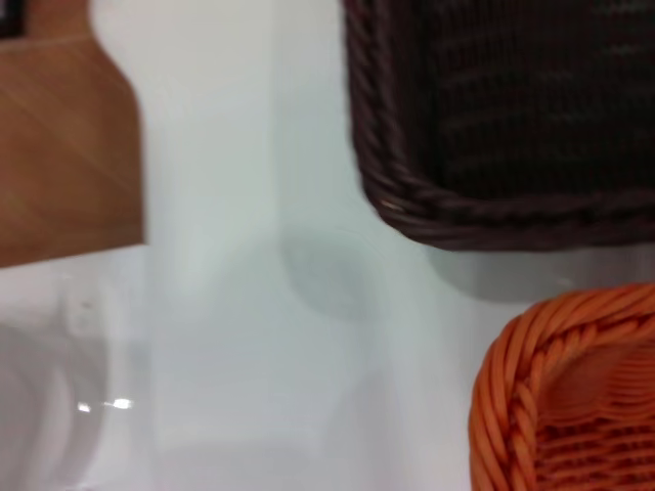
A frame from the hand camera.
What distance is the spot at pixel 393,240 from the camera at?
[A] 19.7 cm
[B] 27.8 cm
B
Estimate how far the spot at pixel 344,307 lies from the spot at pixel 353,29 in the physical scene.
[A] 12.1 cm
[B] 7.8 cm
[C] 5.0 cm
A
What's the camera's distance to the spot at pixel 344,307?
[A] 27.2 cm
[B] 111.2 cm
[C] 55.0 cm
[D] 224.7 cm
A
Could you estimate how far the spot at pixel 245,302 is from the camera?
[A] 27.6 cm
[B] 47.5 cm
A
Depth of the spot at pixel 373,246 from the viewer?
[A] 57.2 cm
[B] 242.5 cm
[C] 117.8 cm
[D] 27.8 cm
D
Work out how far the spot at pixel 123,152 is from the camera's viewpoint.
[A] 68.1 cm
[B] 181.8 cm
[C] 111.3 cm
C
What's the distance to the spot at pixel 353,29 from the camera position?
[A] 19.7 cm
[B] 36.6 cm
A
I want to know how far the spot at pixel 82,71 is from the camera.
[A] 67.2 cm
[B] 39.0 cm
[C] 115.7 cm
C
